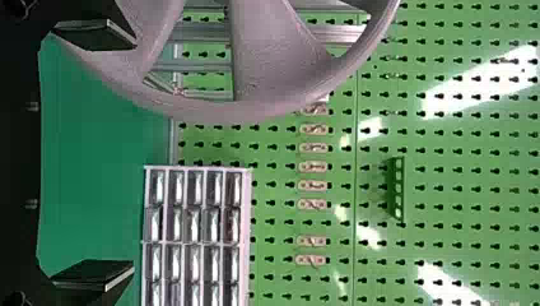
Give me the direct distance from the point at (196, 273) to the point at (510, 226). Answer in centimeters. 81.0
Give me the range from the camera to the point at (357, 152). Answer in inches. 29.1
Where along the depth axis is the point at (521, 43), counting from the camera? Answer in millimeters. 740
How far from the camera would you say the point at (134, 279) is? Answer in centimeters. 56.9
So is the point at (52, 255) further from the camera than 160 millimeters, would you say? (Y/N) Y
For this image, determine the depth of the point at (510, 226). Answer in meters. 0.725
